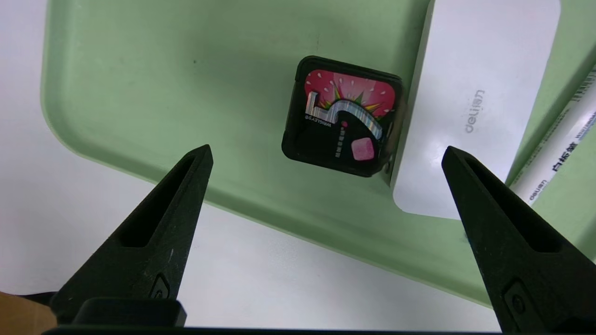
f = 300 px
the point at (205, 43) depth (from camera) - 19 centimeters
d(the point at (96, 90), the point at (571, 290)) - 26 centimeters
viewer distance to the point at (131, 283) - 6 centimeters
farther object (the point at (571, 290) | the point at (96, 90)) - the point at (96, 90)
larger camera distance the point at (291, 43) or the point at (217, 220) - the point at (217, 220)
